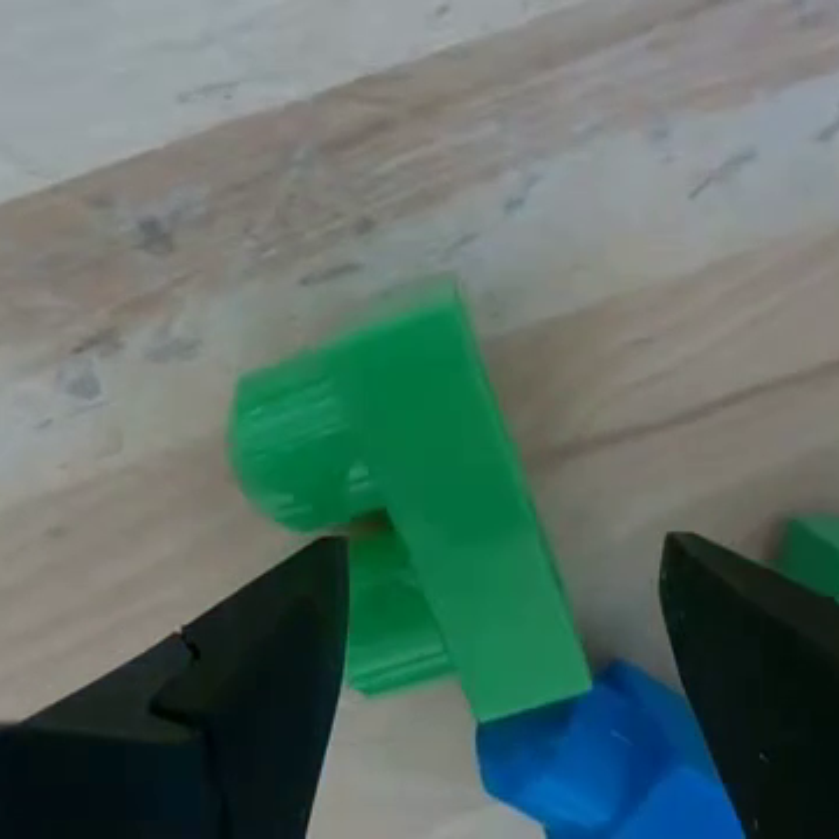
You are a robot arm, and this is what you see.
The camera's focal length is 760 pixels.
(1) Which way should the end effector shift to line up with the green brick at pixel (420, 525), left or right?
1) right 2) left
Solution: 2
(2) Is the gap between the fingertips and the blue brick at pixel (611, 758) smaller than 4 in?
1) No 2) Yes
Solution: 2
